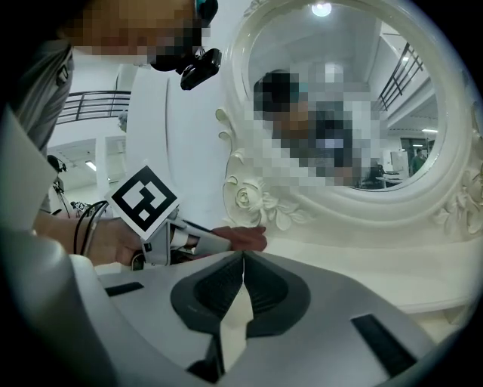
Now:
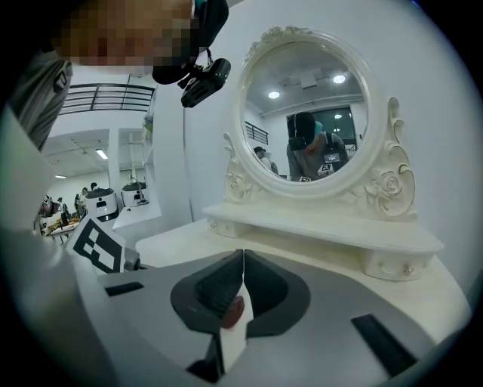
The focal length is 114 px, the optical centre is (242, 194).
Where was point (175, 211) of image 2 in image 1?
hidden
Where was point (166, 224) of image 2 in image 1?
hidden
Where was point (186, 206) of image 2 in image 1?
hidden
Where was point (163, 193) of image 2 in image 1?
hidden
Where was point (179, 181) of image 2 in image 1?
hidden
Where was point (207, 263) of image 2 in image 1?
on the gripper
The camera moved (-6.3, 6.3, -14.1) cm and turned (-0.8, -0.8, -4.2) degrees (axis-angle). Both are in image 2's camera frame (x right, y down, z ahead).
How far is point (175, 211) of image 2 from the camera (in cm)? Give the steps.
Same point in image 1: hidden, so can't triangulate
Depth by eye: about 70.9 cm
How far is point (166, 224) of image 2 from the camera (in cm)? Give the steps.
Same point in image 1: hidden, so can't triangulate
Depth by eye: about 66.5 cm
